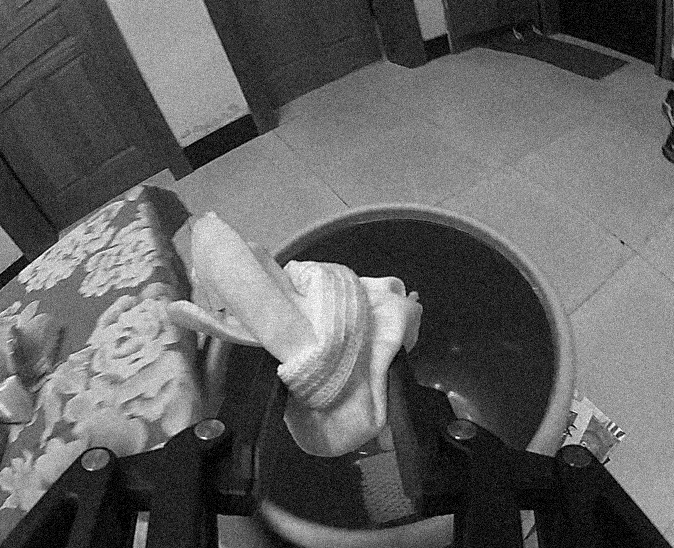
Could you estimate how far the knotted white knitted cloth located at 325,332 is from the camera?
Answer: 0.10 m
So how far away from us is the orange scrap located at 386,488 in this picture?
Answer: 0.36 m
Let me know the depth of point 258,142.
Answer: 1.68 m
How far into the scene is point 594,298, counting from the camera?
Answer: 0.74 m
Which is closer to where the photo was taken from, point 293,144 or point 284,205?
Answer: Point 284,205
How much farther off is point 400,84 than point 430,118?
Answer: 0.29 m
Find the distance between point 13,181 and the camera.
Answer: 1.45 m
